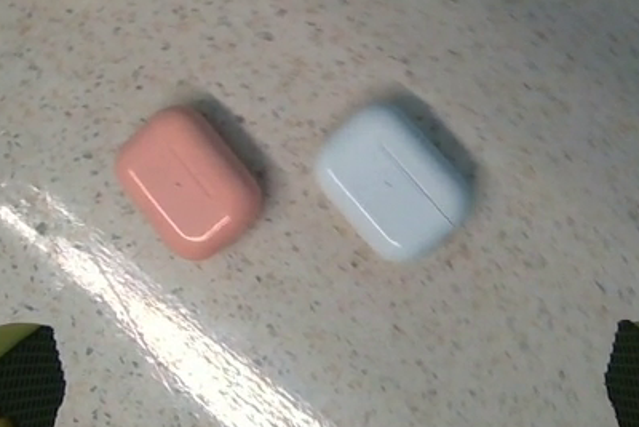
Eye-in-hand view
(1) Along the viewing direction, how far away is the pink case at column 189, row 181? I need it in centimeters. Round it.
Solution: Depth: 25 centimeters.
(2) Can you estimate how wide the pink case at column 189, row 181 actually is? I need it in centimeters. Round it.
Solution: It measures about 6 centimeters.
